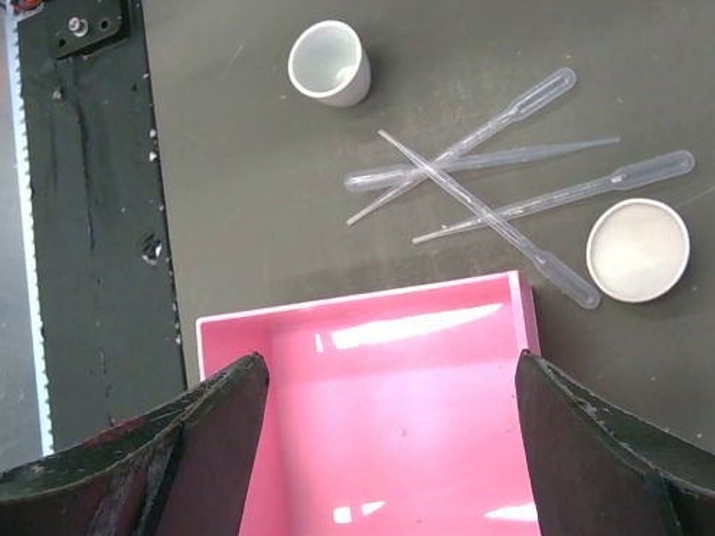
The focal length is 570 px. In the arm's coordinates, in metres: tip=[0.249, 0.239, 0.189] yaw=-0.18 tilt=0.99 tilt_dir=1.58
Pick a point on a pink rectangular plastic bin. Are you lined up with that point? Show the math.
Pink rectangular plastic bin: pixel (391, 512)
Spot straight below the gripper: (481, 356)
Gap right in the picture ≈ -0.054 m
Gap up in the picture ≈ -0.090 m
Picture right, in the arm's axes = (cos(yaw), sin(yaw)) = (cos(-0.18), sin(-0.18)) = (0.984, -0.179)
Picture up, in the arm's axes = (-sin(yaw), cos(yaw)) = (0.179, 0.984)
Move = gap right × picture right + gap up × picture up = -0.054 × (0.984, -0.179) + (-0.090) × (0.179, 0.984) = (-0.069, -0.079) m
New position = tip + move = (0.249, 0.239) + (-0.069, -0.079) = (0.180, 0.160) m
Distance to move = √((-0.069)² + (-0.079)²) = 0.105 m
Lined up (within 0.02 m)? 0.105 ≥ 0.02, so no
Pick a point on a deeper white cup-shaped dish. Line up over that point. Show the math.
Deeper white cup-shaped dish: pixel (326, 65)
Spot straight below the gripper: (481, 356)
Gap right in the picture ≈ -0.091 m
Gap up in the picture ≈ 0.174 m
Picture right, in the arm's axes = (cos(yaw), sin(yaw)) = (cos(-0.18), sin(-0.18)) = (0.984, -0.179)
Picture up, in the arm's axes = (-sin(yaw), cos(yaw)) = (0.179, 0.984)
Move = gap right × picture right + gap up × picture up = -0.091 × (0.984, -0.179) + 0.174 × (0.179, 0.984) = (-0.058, 0.188) m
New position = tip + move = (0.249, 0.239) + (-0.058, 0.188) = (0.191, 0.427) m
Distance to move = √((-0.058)² + 0.188²) = 0.197 m
Lined up before moving (within 0.02 m)? 0.197 ≥ 0.02, so no
